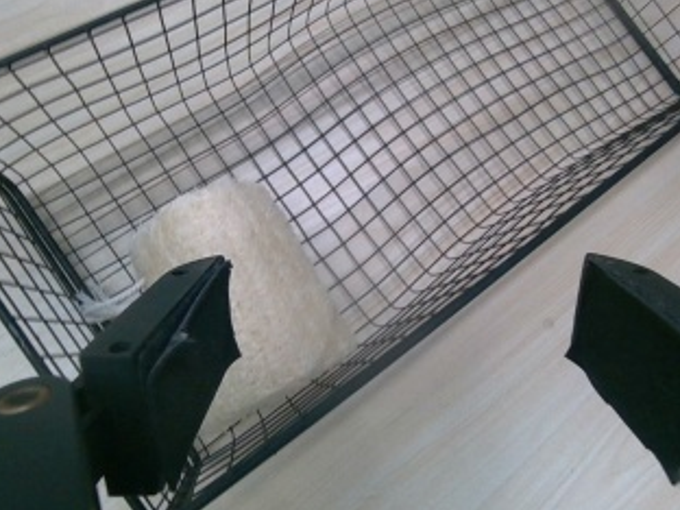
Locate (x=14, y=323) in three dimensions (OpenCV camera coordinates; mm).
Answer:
(-87, 18, 129)

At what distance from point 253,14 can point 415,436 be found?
23.1cm

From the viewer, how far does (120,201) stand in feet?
0.727

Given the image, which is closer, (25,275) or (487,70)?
(25,275)

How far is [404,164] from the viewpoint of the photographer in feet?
0.831

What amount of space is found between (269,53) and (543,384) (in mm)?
225

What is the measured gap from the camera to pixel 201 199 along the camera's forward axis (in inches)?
6.71

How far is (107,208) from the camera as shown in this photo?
0.220 metres

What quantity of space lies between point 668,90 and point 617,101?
4.4 centimetres

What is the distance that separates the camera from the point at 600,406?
0.246 m

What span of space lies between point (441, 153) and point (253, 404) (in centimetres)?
17.1

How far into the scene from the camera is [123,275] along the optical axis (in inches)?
8.51

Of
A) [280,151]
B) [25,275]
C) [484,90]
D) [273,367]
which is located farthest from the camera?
[484,90]

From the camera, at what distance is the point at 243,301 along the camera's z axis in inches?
6.18

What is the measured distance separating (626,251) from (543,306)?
66mm

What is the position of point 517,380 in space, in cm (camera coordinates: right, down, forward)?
(9.2, 6.5, 24.0)

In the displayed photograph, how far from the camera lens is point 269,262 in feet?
0.545

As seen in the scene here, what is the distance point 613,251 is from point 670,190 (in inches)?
2.46

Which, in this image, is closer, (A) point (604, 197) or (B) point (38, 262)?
(B) point (38, 262)

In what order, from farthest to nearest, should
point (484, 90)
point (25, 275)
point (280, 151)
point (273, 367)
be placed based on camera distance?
1. point (484, 90)
2. point (280, 151)
3. point (25, 275)
4. point (273, 367)

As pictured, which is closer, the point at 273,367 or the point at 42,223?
the point at 273,367

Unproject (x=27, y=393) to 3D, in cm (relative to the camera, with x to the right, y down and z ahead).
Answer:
(-4.1, 1.8, 6.3)

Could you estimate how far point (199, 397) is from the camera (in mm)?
82
